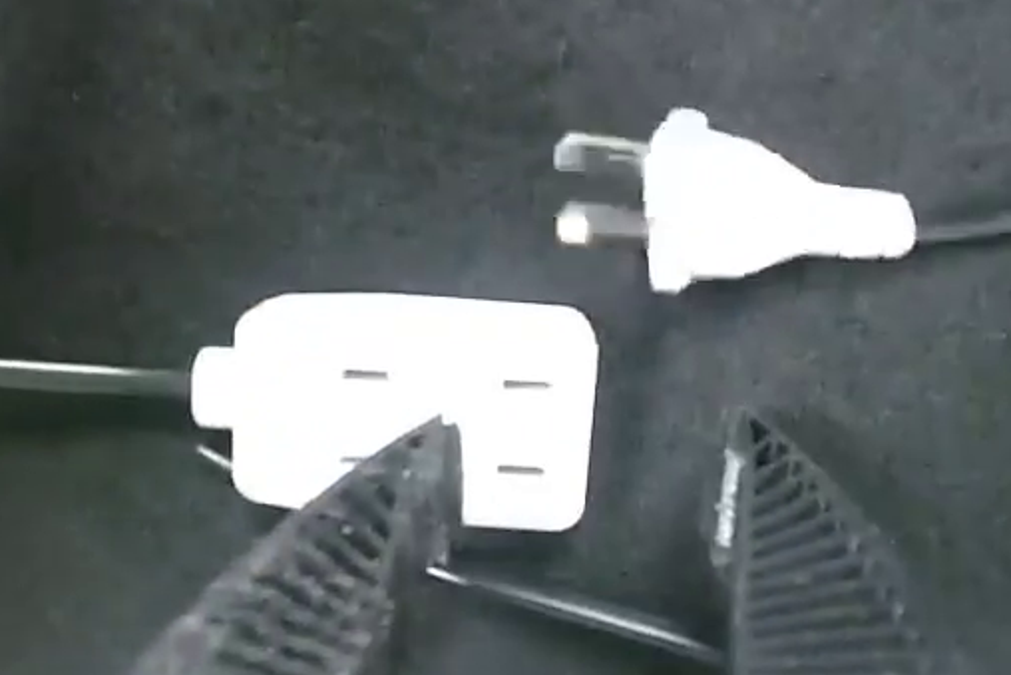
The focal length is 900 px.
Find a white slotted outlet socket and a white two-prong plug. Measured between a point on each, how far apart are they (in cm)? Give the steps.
White slotted outlet socket: at (393, 353), depth ≈ 13.6 cm
White two-prong plug: at (755, 214), depth ≈ 13.0 cm
Gap across the image ≈ 5.7 cm
Depth gap = 13.6 − 13.0 = 0.6 cm
Distance = √(gap across the image² + depth gap²) = √(5.7² + 0.6²) = 5.7 cm
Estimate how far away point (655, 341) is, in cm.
14.1
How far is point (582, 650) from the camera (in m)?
0.14
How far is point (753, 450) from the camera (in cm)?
12.0
